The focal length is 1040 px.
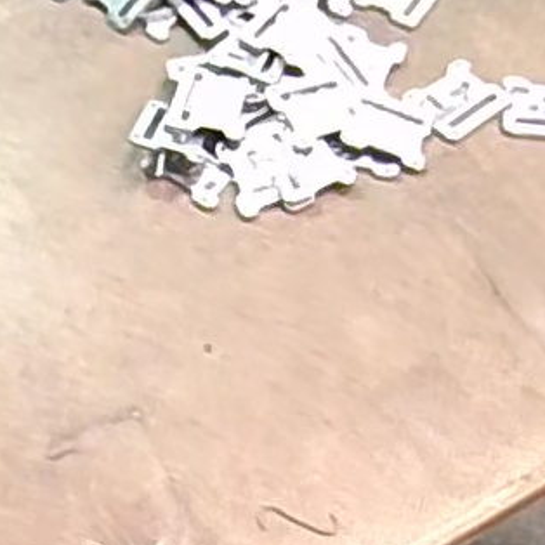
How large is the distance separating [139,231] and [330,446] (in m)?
0.164

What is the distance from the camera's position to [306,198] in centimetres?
59.2

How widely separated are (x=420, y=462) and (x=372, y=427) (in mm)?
30

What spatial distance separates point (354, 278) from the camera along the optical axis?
0.567 m

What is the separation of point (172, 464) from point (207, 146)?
19.3 centimetres

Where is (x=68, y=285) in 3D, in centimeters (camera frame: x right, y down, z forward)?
(-10.9, 0.7, 55.6)

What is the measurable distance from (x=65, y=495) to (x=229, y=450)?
3.28 inches

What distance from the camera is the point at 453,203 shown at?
1.972 feet

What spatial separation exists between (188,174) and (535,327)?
0.207 metres

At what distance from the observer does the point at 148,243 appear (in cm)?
57.5

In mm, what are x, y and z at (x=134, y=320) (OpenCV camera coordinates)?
(-72, 25, 545)

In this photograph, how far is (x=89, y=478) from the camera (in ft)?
1.605

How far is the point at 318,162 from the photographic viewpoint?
0.599m

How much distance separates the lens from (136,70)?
648mm

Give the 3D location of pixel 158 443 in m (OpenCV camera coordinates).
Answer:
(-0.056, 0.084, 0.503)

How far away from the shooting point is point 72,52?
654mm

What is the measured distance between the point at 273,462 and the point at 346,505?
0.135ft

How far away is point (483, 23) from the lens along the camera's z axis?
684mm
